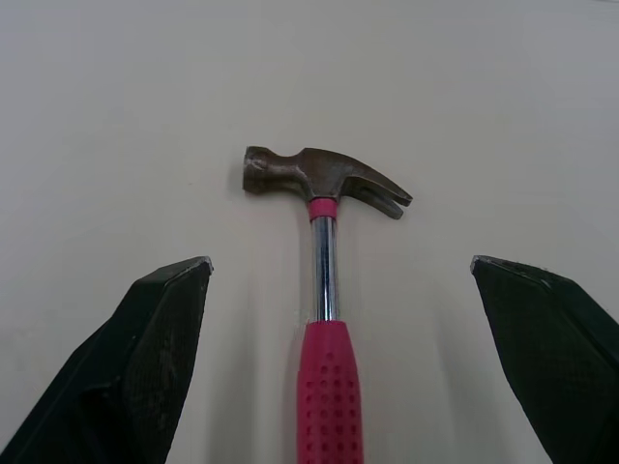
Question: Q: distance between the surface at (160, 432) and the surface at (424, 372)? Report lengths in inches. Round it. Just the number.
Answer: 4

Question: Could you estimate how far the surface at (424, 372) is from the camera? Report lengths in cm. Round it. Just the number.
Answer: 14

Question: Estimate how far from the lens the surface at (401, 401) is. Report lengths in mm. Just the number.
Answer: 138

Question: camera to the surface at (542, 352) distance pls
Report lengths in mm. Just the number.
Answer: 73

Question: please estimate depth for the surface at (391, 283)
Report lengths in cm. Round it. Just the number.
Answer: 16

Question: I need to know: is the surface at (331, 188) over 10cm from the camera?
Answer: Yes.

